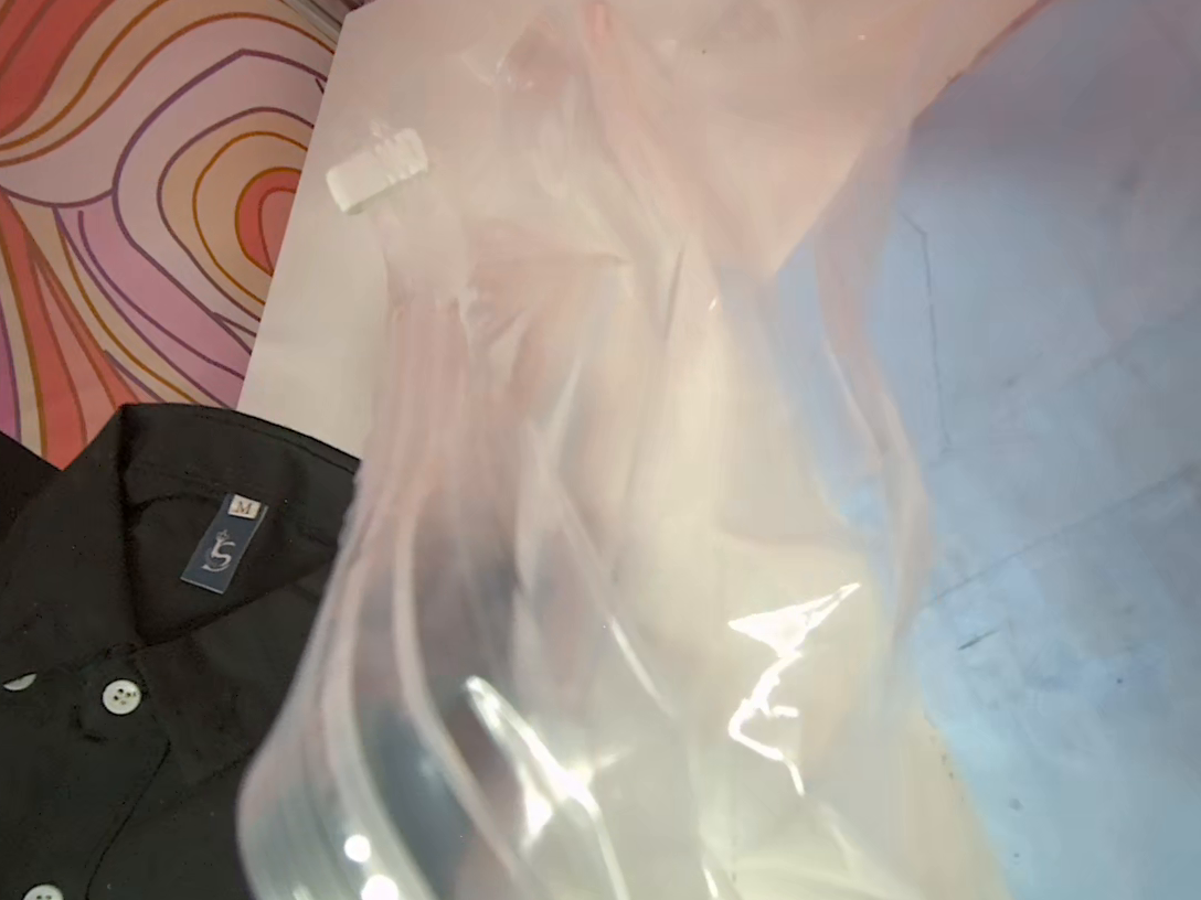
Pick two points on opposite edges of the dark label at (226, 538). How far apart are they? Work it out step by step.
True span ~ 4.1 cm
Edges: (202, 588), (248, 497)
Apparent span = sqrt((248 - 202)**2 + (588 - 497)**2) = 102 px
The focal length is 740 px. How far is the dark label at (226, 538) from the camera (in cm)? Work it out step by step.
Depth = focal length * true span / apparent span = 740 * 4.1 / 102 = 29.7 cm
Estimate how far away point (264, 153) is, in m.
0.674
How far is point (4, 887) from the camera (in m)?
0.266
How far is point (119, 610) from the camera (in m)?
0.289
